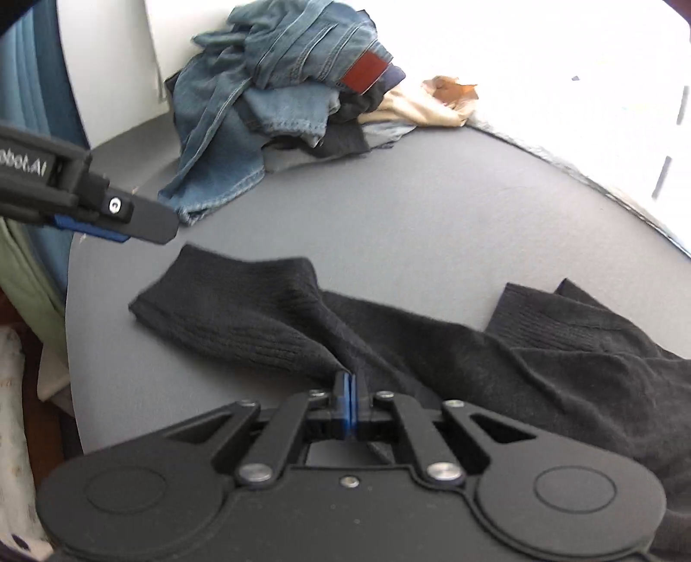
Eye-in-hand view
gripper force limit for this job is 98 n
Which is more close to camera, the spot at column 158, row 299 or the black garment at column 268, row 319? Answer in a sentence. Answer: Comparing how far the spot at column 158, row 299 and the black garment at column 268, row 319 are from the camera, the nearer is the black garment at column 268, row 319.
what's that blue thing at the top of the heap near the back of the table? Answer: a pair of denim jeans
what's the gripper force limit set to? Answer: it's set to 98 n.
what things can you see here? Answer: there's a dark knit garment, a pile of clothes with some jeans, a grey table and parts of a robot gripper.
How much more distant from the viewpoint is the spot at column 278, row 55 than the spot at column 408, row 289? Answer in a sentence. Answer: The depth of the spot at column 278, row 55 minus the depth of the spot at column 408, row 289 comes out to 9.8cm.
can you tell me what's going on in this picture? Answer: a black gripper is holding or touching a dark ribbed garment spread on a grey table, with a heap of clothes behind it and another robot arm poking in from the left.
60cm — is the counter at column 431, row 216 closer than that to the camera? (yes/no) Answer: Yes
